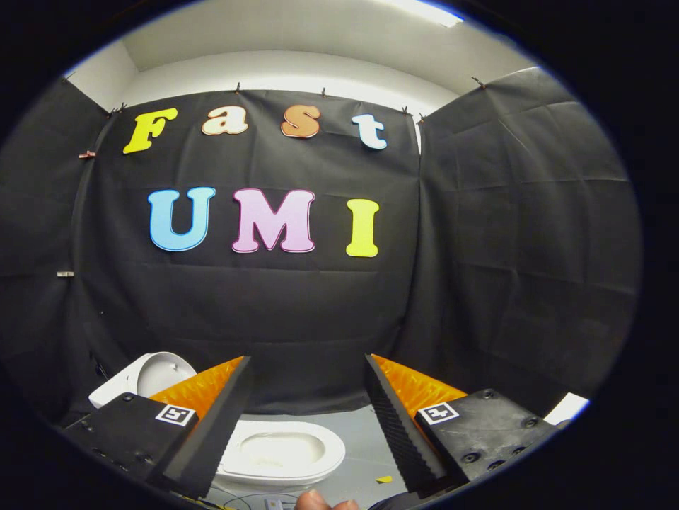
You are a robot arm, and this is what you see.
Q: Quick check: how far is the point at column 362, row 168 from the point at column 388, row 100? Report lengths in m. A rough figure will do.
A: 0.76
Q: distance from the point at column 128, row 219 to the point at column 337, row 240? Report lengths in m. A rough figure will do.
A: 1.04
Q: I'm checking: the point at column 289, row 171 further than 0.5 metres from the camera?
A: yep
Q: From where this photo was taken, how far away is the point at column 388, row 100? Report lengths in m. A rough figure will do.
A: 1.23
Q: What's the range from the camera to the point at column 279, row 166? Report lengths in m. A rough figure will do.
A: 1.00
